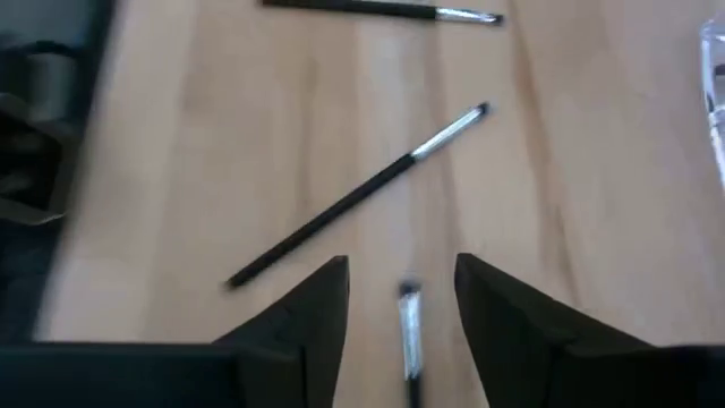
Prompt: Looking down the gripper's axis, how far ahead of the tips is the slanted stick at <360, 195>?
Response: Approx. 62 millimetres.

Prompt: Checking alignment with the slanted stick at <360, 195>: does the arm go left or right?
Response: Pretty sure it's left.

